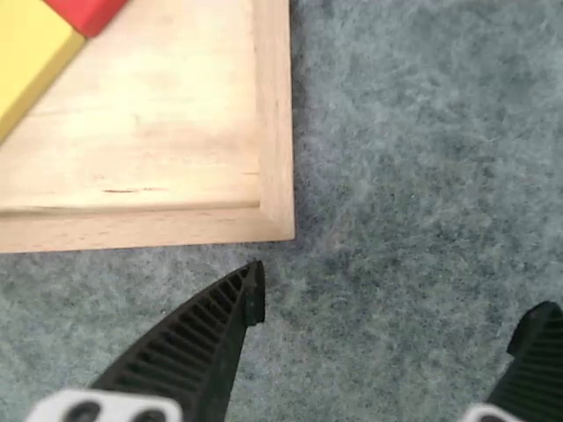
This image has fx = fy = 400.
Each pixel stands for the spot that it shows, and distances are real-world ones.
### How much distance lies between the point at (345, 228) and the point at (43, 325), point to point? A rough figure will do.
about 4 inches

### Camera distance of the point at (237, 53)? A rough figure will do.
about 5 inches

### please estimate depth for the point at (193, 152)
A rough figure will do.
about 5 inches

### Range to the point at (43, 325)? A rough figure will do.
about 5 inches

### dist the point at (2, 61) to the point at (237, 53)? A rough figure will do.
about 3 inches

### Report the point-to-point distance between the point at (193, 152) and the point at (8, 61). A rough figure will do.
about 2 inches

